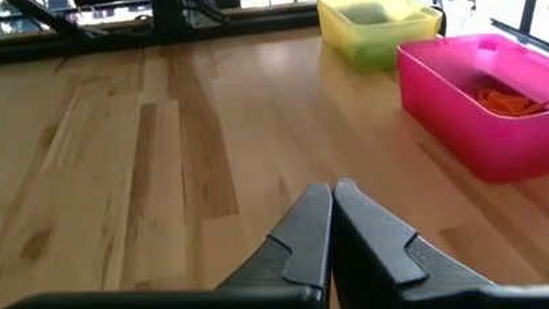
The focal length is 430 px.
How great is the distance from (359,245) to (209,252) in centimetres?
25.6

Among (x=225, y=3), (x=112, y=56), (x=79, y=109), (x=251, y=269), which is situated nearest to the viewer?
(x=251, y=269)

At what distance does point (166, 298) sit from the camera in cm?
3.6

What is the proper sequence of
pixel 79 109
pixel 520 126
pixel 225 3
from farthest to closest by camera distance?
pixel 225 3 → pixel 79 109 → pixel 520 126

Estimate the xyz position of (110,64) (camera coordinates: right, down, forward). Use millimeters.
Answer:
(-245, -135, 651)

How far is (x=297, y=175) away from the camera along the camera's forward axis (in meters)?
0.386

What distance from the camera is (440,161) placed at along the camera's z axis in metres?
0.389

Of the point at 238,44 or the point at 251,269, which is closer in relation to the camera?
the point at 251,269

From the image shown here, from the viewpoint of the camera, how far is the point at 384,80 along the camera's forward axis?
54.1 centimetres

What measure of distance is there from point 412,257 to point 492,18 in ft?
12.407

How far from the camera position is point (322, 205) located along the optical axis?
0.287ft

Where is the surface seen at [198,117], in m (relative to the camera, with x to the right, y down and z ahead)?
(-0.085, -0.043, 0.491)

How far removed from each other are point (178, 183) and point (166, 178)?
15 mm

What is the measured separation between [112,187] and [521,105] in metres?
0.397

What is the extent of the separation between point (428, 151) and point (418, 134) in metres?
0.032

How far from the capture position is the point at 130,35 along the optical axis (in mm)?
699

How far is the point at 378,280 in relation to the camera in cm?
6.6

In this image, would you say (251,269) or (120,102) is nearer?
(251,269)

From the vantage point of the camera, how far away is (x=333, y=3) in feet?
2.234

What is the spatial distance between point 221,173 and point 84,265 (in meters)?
0.134

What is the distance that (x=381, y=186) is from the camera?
0.366 m

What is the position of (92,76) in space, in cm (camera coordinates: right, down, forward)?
(-25.4, -10.9, 61.2)

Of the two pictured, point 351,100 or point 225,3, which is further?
point 225,3
